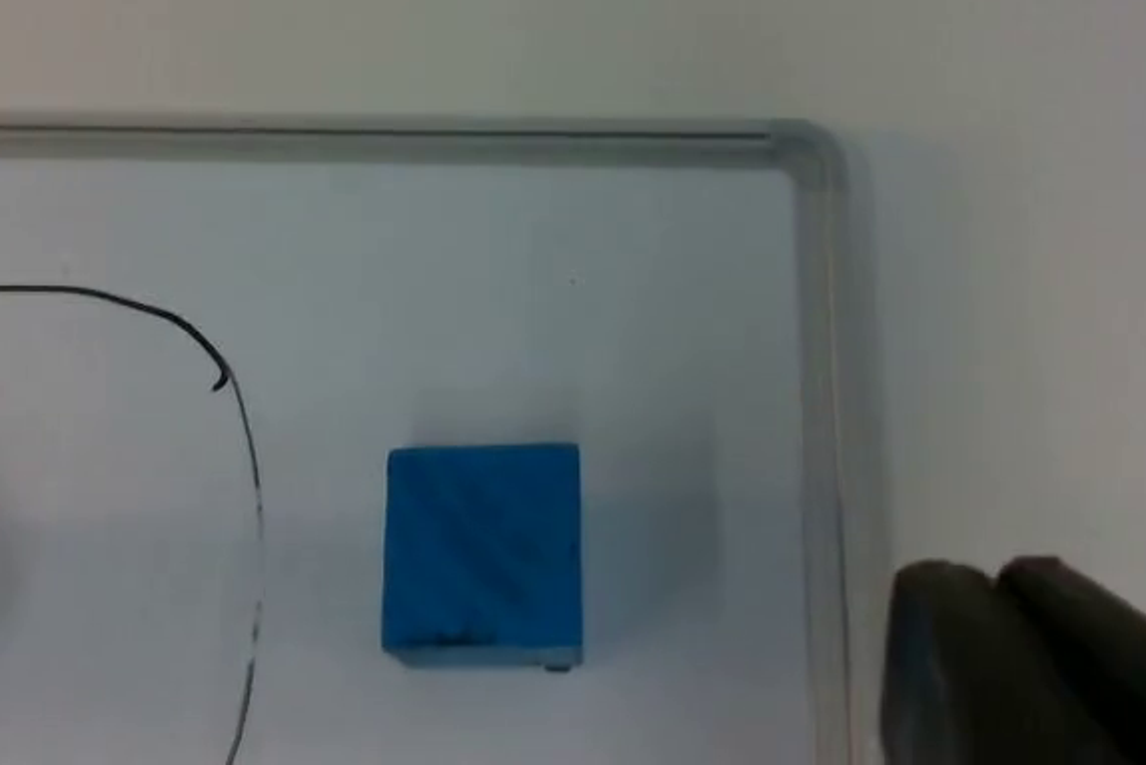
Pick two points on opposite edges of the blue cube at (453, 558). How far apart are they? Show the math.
Actual size ≈ 4.9 cm
Opposite edges: (384, 558), (581, 558)
Size in the image = 581 - 384 = 197 px
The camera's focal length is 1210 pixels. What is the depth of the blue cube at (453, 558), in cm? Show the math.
Depth = focal length · actual size / size in the image = 1210 · 4.9 / 197 = 30.1 cm
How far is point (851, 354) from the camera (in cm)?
36.9
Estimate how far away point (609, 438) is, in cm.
36.3
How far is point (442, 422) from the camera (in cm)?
36.8
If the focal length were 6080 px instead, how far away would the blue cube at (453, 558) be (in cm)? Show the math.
Depth = focal length · actual size / size in the image = 6080 · 4.9 / 197 = 151.2 cm
